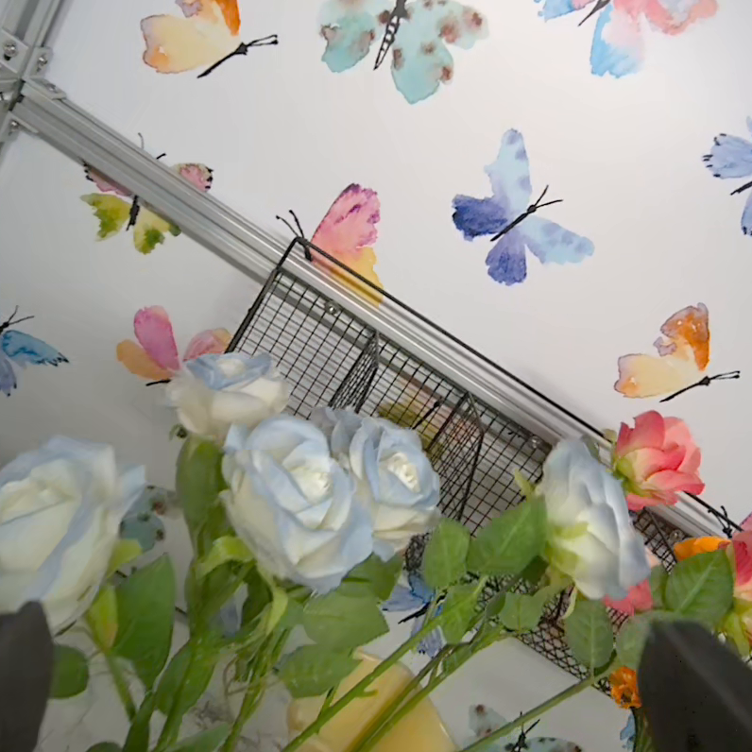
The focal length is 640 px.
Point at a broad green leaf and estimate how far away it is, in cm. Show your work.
Pixel: (443, 556)
Edges: (439, 589), (451, 520)
Span in pixels = sqrt((451 - 439)^2 + (589 - 520)^2) = 70 px
Real span: about 4.0 cm
Depth = focal length * real span / span in pixels = 640 * 4.0 / 70 = 36.6 cm
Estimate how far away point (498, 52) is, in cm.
55.8
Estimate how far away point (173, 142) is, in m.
0.589
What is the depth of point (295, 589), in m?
0.321
